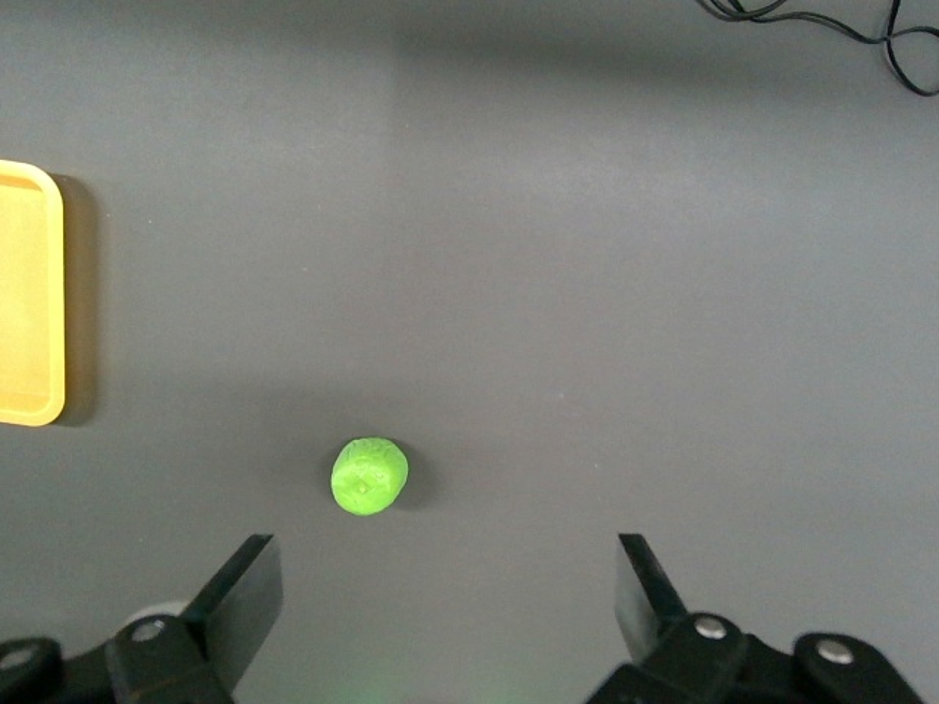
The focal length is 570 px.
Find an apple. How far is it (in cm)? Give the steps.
Position in the image: (370, 475)
Edge pixels: (330, 476), (408, 476)
Span in pixels = 408 - 330 = 78 px
Physical span ≈ 7.9 cm
Depth = focal length * physical span / span in pixels = 570 * 7.9 / 78 = 57.7 cm
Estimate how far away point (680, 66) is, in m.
0.530
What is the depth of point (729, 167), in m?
0.546
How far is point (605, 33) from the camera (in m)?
0.527
